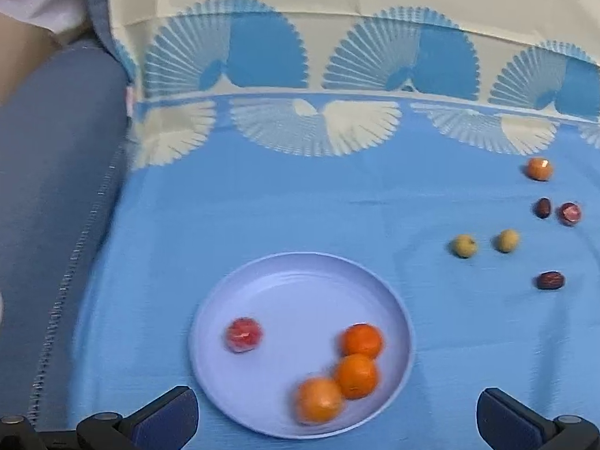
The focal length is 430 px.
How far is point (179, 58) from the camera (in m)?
0.565
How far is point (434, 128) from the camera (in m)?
0.649
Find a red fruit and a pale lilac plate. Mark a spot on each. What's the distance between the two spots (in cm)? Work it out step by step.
Red fruit: pixel (243, 335), depth: about 37.4 cm
Pale lilac plate: pixel (295, 283), depth: about 43.5 cm
Difference across the image: about 6.2 cm
Depth difference = 43.5 - 37.4 = 6.1 cm
Straight-line distance = sqrt(difference across the image^2 + depth difference^2) = sqrt(6.2^2 + 6.1^2) = 8.7 cm
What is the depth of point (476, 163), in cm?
59.9
